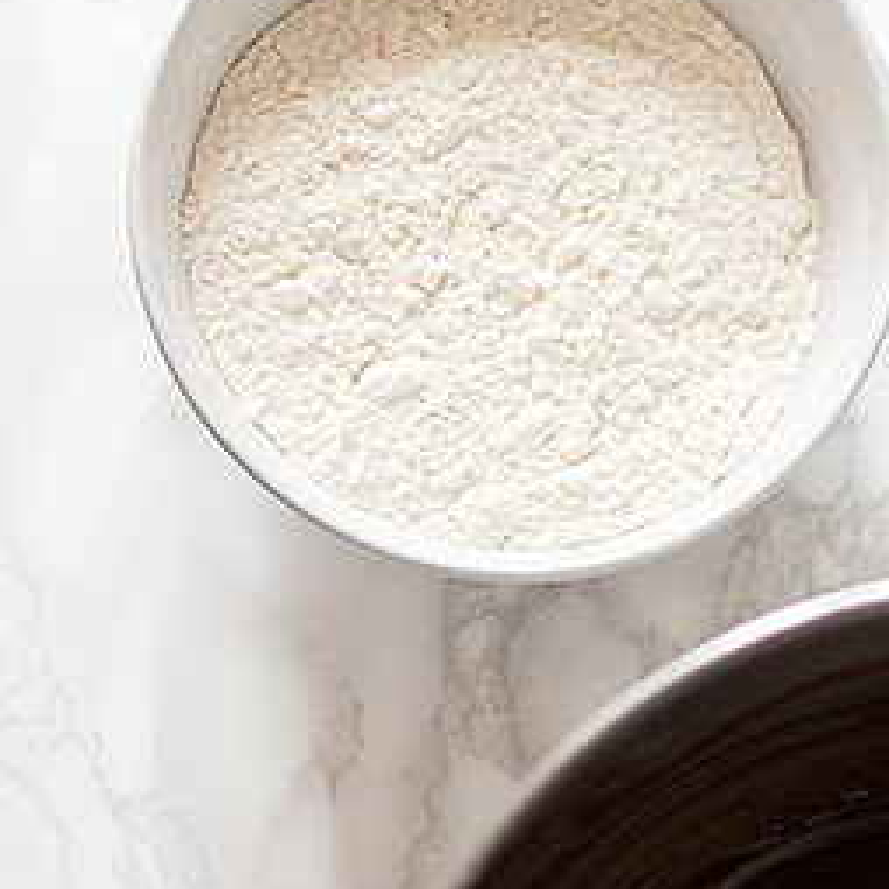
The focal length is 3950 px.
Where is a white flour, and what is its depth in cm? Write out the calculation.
Pixel: (505, 243)
Opposite edges: (197, 152), (806, 341)
Size in pixels = sqrt((806 - 197)**2 + (341 - 152)**2) = 638 px
Physical size ~ 11.1 cm
Distance = focal length * physical size / size in pixels = 3950 * 11.1 / 638 = 68.7 cm
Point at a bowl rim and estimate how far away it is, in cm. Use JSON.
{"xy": [456, 551], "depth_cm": 67.3}
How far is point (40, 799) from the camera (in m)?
0.70
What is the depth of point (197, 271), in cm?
68.4
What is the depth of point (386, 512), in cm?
68.0
